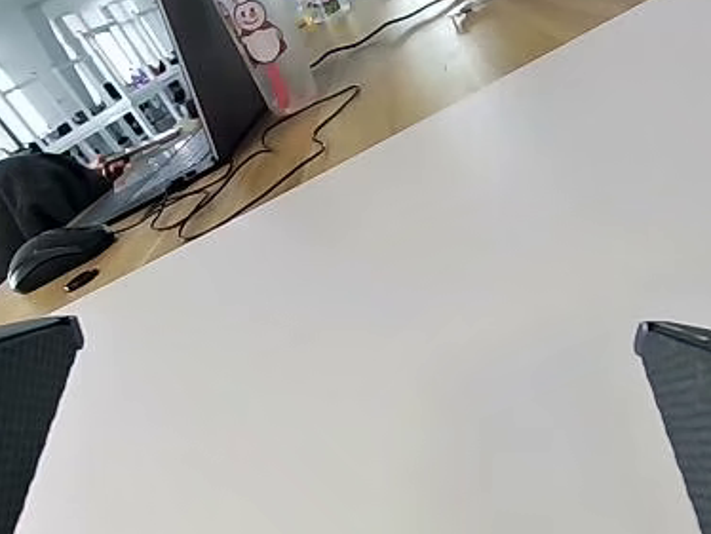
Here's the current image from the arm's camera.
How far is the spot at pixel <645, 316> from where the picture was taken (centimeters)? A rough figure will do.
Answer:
15 cm
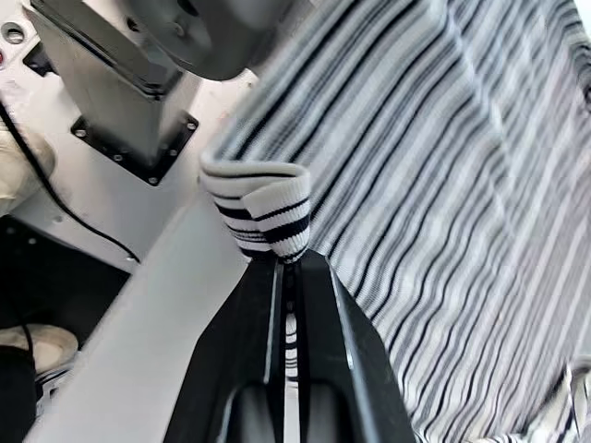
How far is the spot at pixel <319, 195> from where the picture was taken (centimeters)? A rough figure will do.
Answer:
13 cm
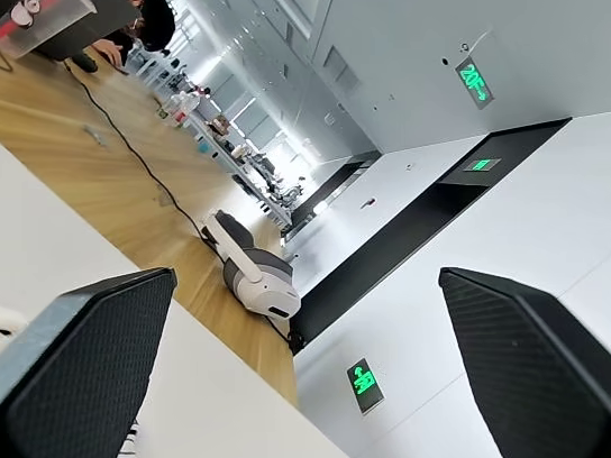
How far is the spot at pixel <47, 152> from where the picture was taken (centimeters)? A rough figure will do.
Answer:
49 cm
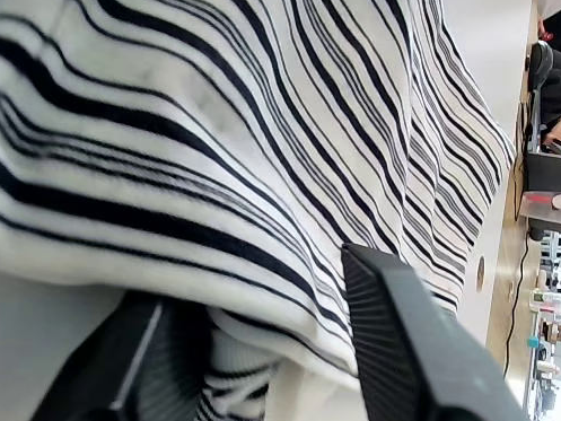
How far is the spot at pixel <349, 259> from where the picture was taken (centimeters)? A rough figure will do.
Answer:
8 cm
